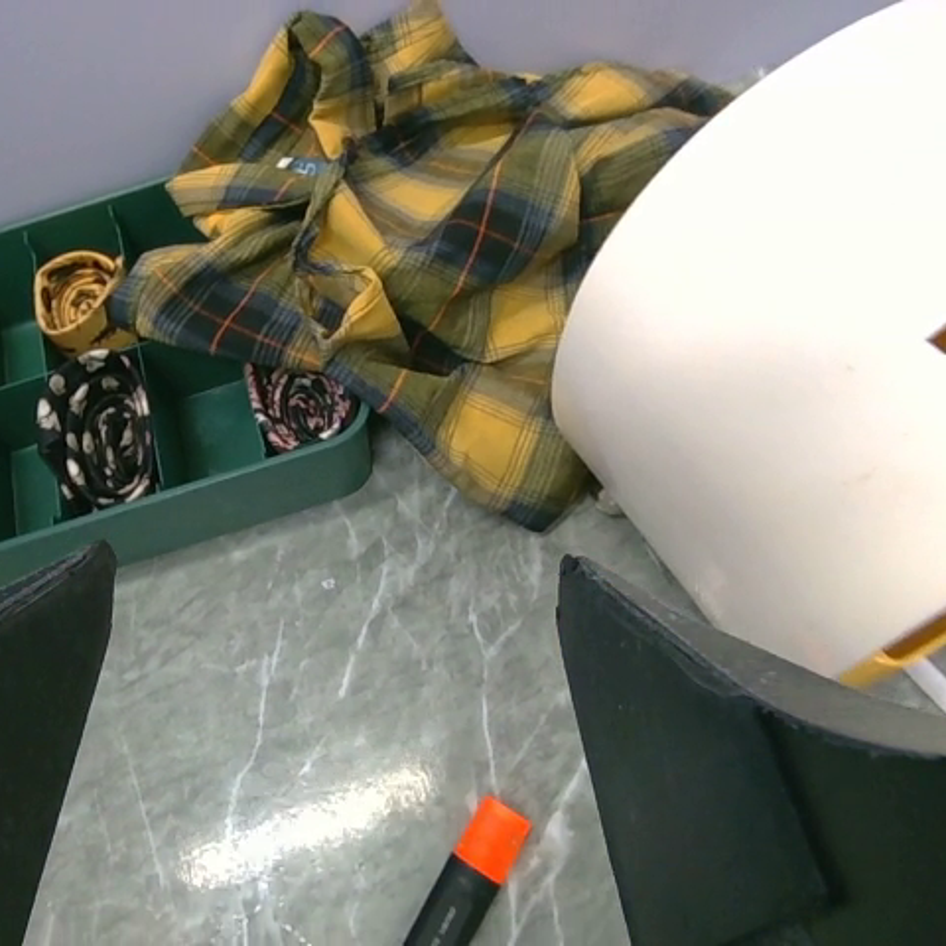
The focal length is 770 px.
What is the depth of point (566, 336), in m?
0.323
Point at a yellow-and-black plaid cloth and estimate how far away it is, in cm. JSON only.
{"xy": [403, 205], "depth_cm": 46.1}
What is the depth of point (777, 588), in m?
0.268
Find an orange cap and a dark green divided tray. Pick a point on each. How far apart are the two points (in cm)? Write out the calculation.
Orange cap: at (491, 842), depth ≈ 37.2 cm
Dark green divided tray: at (223, 483), depth ≈ 40.6 cm
Difference across the image ≈ 22.0 cm
Depth difference = 40.6 - 37.2 = 3.4 cm
Straight-line distance = sqrt(difference across the image^2 + depth difference^2) = sqrt(22.0^2 + 3.4^2) = 22.3 cm
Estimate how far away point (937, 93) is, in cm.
23.9
